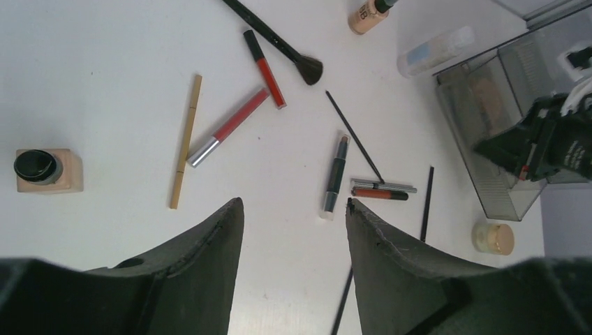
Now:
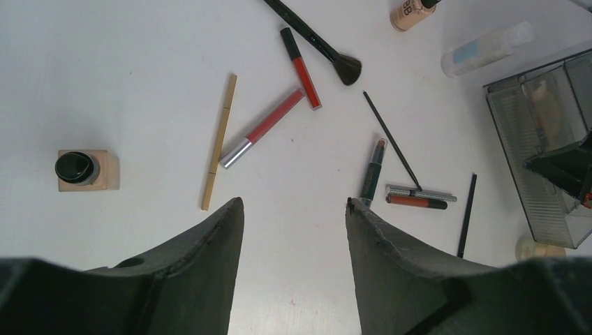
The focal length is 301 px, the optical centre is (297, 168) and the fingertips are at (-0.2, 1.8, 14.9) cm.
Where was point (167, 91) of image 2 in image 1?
[131, 91]
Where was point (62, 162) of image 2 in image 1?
[22, 160]
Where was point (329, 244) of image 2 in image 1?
[299, 238]
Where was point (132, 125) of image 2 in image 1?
[95, 125]
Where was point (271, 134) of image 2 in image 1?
[238, 132]
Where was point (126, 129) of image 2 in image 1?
[89, 129]
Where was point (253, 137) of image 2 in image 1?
[219, 136]
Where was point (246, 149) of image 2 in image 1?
[213, 148]
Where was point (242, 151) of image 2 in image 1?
[209, 149]
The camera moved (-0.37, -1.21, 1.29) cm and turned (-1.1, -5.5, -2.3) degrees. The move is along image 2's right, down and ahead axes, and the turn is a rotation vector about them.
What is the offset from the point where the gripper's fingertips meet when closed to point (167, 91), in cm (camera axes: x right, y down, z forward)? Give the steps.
In image 1: (131, 91)
Lens distortion: small
Without the rotation = (131, 91) rotated by (1.1, 5.5, 2.3) degrees = (169, 83)
Shift in y = 83 - 91 = -8 px, too small to triangulate
Depth ≈ 31.3 cm
Right of the camera = (x - centre x) × depth / focal length = (167 - 297) × 31.3 / 301 = -13.5 cm
Down from the camera = (y - centre y) × depth / focal length = (91 - 168) × 31.3 / 301 = -8.0 cm
Offset = (right, down, depth) - fingertips = (-13.5, -8.0, 31.3) - (-0.2, 1.8, 14.9) = (-13.3, -9.8, 16.4) cm
Between the fingers? no
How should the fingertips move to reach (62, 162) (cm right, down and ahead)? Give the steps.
In image 1: (22, 160)
Lens distortion: small
Without the rotation = (22, 160) rotated by (1.1, 5.5, 2.3) degrees = (71, 145)
Shift in y = 145 - 162 = -17 px
Pixels from centre = 145 - 168 = -23 px
Depth = (focal length × move down - pixels from centre × move ahead) / shift = (301 × (-1.21) - (-23) × 1.29) / (-17) = (-364.21 - (-29.67)) / (-17) = -334.54 / (-17) = 19.7 cm
Right of the camera ≈ -15.6 cm
Down from the camera ≈ -0.4 cm
Offset = (right, down, depth) - fingertips = (-15.6, -0.4, 19.7) - (-0.2, 1.8, 14.9) = (-15.4, -2.2, 4.8) cm
Between the fingers? no
